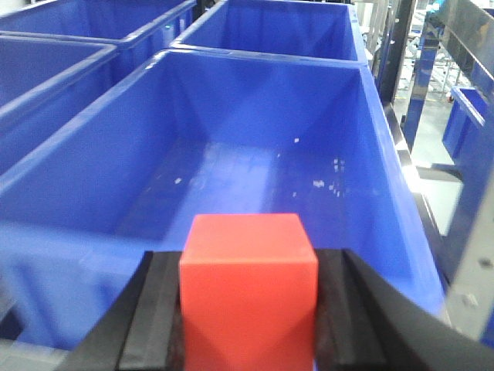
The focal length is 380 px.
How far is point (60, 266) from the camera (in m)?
0.265
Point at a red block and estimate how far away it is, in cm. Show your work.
Pixel: (249, 285)
Endpoints: (180, 292), (317, 292)
Apparent span = 317 - 180 = 137 px
Actual span ≈ 3.4 cm
Depth = focal length · actual span / apparent span = 380 · 3.4 / 137 = 9.4 cm
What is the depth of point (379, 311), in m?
0.079
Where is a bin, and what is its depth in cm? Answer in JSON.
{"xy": [93, 223], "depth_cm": 45.6}
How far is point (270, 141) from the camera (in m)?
0.697
